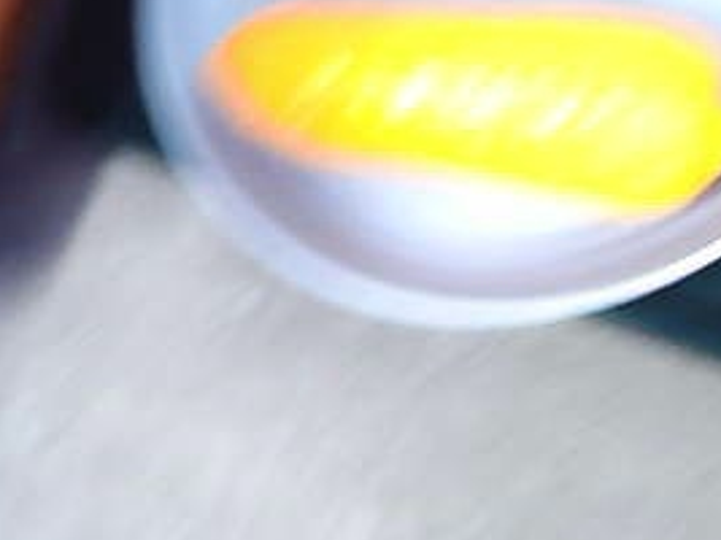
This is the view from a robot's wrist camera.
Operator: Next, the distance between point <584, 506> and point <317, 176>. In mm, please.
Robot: ~115 millimeters
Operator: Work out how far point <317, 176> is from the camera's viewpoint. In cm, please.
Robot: I'd say 34.8 centimeters.
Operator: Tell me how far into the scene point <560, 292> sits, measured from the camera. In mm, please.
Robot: About 303 millimeters from the camera.
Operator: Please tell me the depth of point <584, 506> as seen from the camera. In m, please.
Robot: The depth is 0.319 meters.
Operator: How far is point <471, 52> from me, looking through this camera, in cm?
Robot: It's roughly 30.3 centimeters from the lens.
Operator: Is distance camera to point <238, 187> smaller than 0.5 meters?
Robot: Yep
